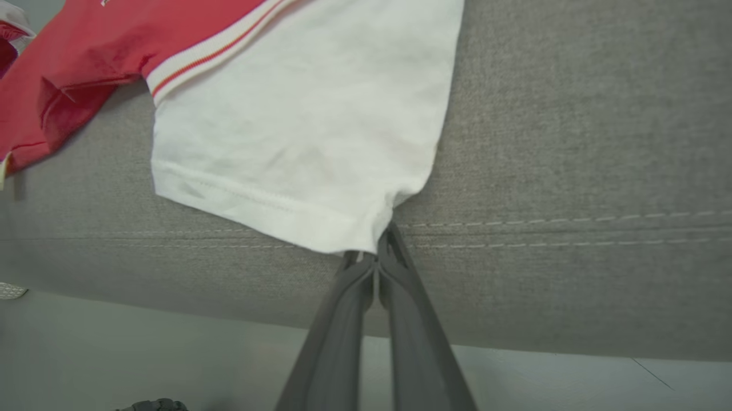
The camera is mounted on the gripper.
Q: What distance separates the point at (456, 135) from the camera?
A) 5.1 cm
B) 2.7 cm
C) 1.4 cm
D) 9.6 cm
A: D) 9.6 cm
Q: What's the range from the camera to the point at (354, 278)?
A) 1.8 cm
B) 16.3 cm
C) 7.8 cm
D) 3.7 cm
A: C) 7.8 cm
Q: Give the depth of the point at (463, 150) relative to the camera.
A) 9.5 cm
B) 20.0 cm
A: A) 9.5 cm
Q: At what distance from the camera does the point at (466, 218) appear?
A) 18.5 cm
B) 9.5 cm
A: B) 9.5 cm
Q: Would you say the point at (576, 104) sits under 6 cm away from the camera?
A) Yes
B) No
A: B) No
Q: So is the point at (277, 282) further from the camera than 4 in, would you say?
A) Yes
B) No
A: A) Yes
